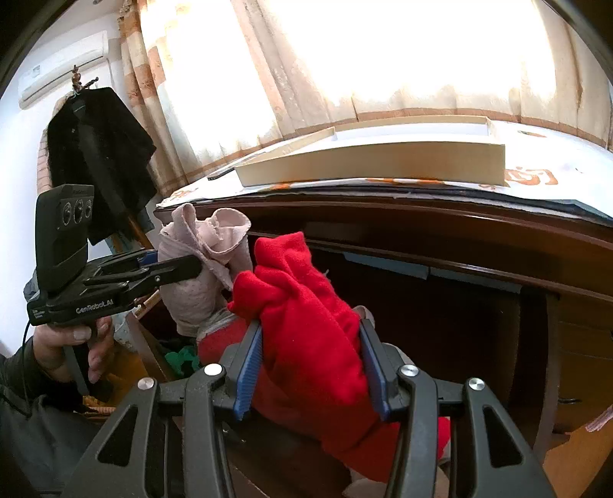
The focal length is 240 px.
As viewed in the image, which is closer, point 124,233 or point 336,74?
point 336,74

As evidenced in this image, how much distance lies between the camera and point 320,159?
0.643ft

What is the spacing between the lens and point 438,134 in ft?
0.92

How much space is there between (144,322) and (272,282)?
259 mm

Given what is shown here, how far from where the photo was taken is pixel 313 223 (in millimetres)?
202

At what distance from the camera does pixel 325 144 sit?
40.5 centimetres

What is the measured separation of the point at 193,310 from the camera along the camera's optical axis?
18.7 centimetres

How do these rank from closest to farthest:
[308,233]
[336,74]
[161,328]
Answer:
[308,233] < [161,328] < [336,74]

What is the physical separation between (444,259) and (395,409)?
0.390 feet

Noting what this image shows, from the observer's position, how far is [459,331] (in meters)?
0.20

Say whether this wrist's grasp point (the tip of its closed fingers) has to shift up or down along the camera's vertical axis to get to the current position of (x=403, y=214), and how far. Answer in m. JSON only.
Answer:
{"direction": "up", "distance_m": 0.068}

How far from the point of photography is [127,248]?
118.5cm

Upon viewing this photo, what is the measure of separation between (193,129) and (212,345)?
1.29 m

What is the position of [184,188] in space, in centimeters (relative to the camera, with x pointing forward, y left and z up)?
(56.5, 34.7, 21.1)

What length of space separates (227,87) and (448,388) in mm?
1077

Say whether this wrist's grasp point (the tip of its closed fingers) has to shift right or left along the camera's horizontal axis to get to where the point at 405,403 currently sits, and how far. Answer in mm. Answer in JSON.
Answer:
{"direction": "right", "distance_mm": 31}

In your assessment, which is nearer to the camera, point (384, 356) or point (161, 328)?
point (384, 356)

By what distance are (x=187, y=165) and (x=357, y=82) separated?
1.21m

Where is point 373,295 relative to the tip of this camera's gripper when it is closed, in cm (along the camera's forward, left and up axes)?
(15.2, -7.8, -0.2)

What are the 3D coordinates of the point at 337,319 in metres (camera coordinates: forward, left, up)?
(0.108, -0.013, -0.026)

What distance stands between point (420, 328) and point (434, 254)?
0.11 meters

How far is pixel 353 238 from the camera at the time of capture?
0.611ft

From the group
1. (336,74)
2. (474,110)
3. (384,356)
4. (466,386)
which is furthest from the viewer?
(336,74)

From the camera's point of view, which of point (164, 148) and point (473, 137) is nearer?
point (473, 137)

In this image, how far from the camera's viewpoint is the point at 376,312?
0.26 meters

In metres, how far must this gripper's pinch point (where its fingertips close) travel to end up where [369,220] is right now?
0.09

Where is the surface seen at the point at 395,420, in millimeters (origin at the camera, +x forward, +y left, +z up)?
(63, -29, -53)
